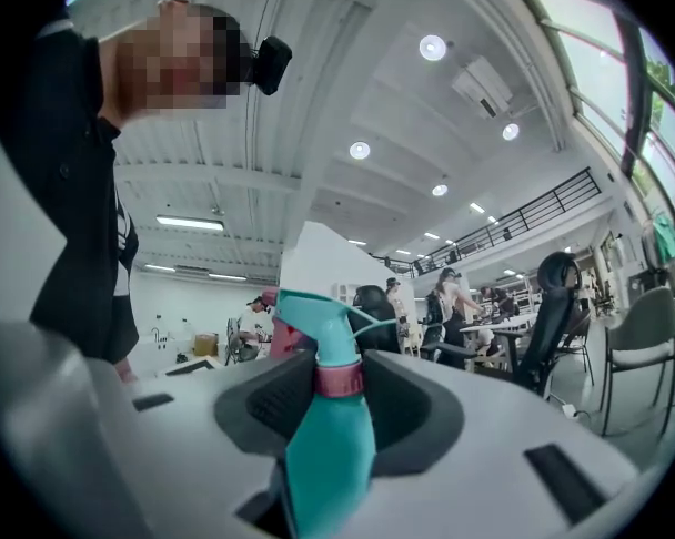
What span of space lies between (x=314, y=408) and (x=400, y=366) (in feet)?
0.22

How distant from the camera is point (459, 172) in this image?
353.1 centimetres

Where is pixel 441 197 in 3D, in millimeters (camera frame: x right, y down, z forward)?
(3130, -2162, 4361)

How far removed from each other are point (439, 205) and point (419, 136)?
2393 millimetres

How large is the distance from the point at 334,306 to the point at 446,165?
16.632 feet

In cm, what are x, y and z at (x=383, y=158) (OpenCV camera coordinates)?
(106.6, -259.1, 339.7)

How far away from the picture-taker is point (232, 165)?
4.930 feet

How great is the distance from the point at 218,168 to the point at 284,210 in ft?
3.42

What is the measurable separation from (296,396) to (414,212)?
5828 millimetres

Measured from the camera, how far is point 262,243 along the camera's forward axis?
10.490 ft

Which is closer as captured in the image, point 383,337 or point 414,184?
point 383,337

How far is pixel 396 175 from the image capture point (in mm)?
3860

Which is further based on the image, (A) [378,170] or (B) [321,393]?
(A) [378,170]

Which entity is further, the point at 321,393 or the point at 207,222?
the point at 207,222

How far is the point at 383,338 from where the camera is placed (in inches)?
40.68

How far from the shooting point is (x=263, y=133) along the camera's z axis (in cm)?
121.9

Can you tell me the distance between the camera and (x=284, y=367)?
0.260 feet

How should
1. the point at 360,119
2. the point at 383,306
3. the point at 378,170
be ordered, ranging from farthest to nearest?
1. the point at 378,170
2. the point at 360,119
3. the point at 383,306

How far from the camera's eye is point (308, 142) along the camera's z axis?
4.446 ft

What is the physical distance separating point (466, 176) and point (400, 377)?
224.35 inches

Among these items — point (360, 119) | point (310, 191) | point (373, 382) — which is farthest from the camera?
point (360, 119)

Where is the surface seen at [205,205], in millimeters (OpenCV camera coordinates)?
(-1943, -940, 2021)

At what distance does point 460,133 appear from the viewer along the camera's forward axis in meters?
2.56
